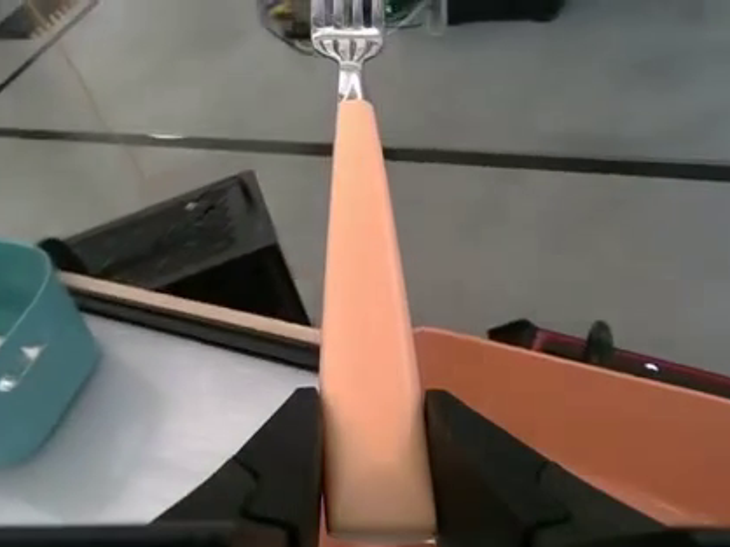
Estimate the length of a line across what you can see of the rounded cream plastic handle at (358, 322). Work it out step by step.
Physical span ≈ 1.7 cm
Edge pixels: (321, 326), (408, 317)
Apparent span = √((408 − 321)² + (326 − 317)²) = 87 px
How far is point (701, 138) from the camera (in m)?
1.736
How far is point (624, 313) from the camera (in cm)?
141.4
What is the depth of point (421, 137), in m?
2.014
